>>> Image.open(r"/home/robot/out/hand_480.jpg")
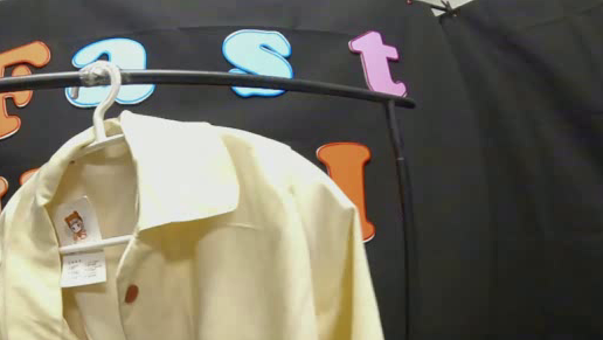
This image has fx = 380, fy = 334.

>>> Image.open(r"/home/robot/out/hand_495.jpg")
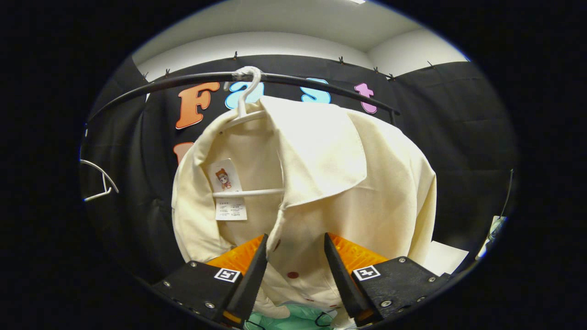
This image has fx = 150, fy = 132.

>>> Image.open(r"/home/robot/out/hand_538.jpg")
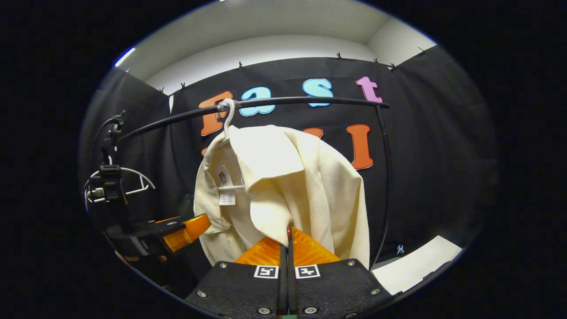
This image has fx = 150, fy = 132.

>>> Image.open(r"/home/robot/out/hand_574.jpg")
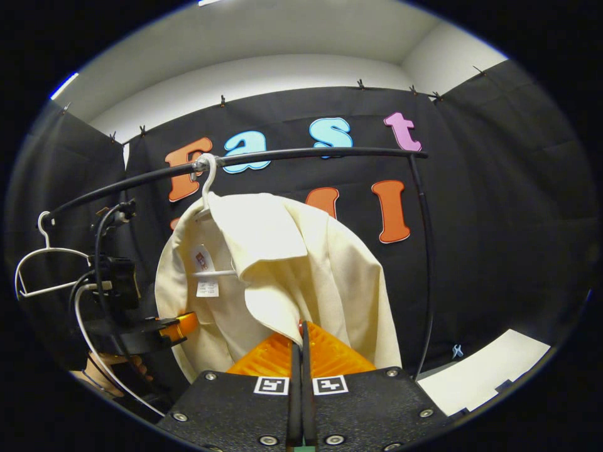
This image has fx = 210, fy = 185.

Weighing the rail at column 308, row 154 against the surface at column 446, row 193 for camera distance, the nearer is the rail at column 308, row 154.
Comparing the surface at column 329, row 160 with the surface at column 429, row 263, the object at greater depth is the surface at column 329, row 160.
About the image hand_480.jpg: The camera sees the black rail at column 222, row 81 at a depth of 42.1 centimeters.
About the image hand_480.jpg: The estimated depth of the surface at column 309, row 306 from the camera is 24.5 centimeters.
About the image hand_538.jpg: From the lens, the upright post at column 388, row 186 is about 33.9 centimeters away.
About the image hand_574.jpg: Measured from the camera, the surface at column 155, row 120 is 88.6 centimeters away.
